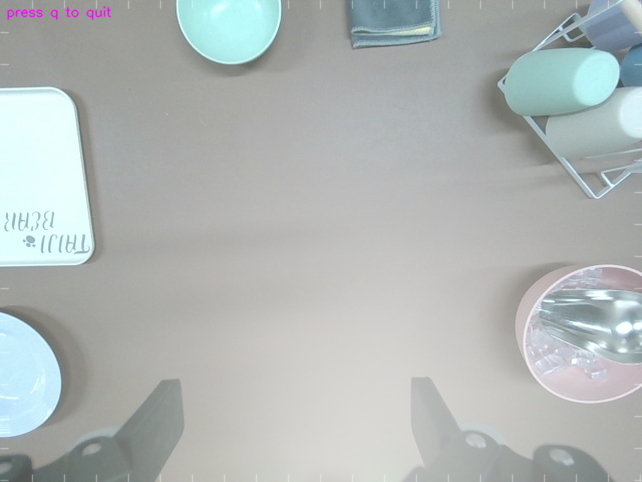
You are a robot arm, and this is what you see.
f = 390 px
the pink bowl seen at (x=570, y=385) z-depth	55.8 cm
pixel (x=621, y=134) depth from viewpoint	40.8 cm
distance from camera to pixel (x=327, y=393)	64.1 cm
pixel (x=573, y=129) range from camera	46.2 cm
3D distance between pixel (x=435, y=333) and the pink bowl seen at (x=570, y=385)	19.9 cm
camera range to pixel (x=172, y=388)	14.1 cm
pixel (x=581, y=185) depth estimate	56.1 cm
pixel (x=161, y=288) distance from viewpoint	61.7 cm
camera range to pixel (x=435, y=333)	61.6 cm
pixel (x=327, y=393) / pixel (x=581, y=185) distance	50.3 cm
